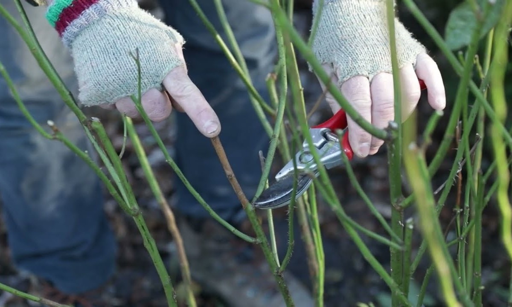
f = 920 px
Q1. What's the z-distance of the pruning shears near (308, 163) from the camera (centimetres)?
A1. approximately 78.3 cm

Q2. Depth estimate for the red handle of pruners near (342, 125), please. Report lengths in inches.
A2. approximately 33.9 in

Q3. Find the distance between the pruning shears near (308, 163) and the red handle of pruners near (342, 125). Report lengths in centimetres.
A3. approximately 9.3 cm

